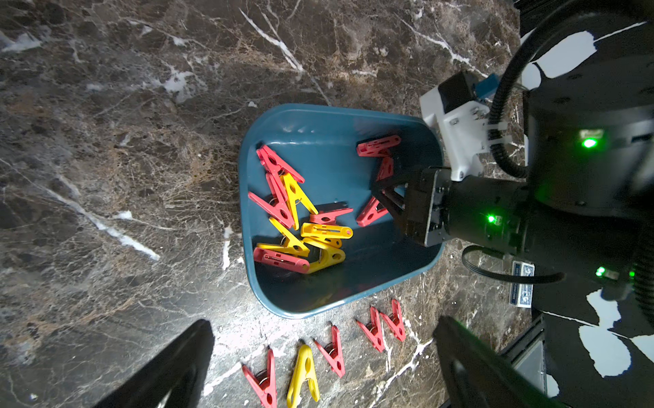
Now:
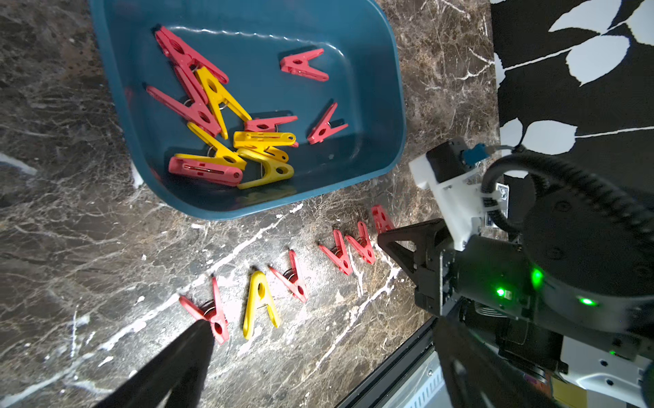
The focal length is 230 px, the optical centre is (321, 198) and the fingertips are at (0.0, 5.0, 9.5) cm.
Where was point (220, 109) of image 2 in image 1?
[295, 206]
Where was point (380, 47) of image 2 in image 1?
[425, 141]
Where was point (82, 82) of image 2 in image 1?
[201, 186]
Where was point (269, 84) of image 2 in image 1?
[333, 180]
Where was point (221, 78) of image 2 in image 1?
[299, 180]
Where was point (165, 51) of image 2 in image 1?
[263, 162]
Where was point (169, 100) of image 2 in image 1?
[260, 201]
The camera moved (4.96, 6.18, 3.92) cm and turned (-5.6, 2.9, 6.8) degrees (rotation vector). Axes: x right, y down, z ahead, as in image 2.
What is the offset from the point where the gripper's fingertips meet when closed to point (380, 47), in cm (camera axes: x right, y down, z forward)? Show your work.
Match in image 1: (425, 141)
Lens distortion: small, but non-square pixels can throw off triangulation
Depth ≈ 25.0 cm
Right of the camera ≈ 6.5 cm
Down from the camera ≈ -15.4 cm
From the fingertips = (right, down, depth) - fingertips = (6.5, -15.4, 25.0) - (0.0, 5.0, 9.5) = (6.5, -20.4, 15.5) cm
Between the fingers? no
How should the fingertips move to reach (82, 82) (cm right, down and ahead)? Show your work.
Match in image 1: (201, 186)
Lens distortion: small
Corrected for the turn = (201, 186) rotated by (5.6, -2.9, -6.8) degrees = (183, 178)
Parallax in x = 183 - 82 = 101 px
Pixels from centre = 183 - 321 = -138 px
Depth = (focal length × move right - pixels from centre × move ahead) / parallax = (230 × 4.96 - (-138) × 3.92) / 101 = (1140.8 - (-540.96)) / 101 = 1681.76 / 101 = 16.7 cm
Right of the camera ≈ -17.4 cm
Down from the camera ≈ -7.9 cm
From the fingertips = (right, down, depth) - fingertips = (-17.4, -7.9, 16.7) - (0.0, 5.0, 9.5) = (-17.4, -12.9, 7.2) cm
Between the fingers? no
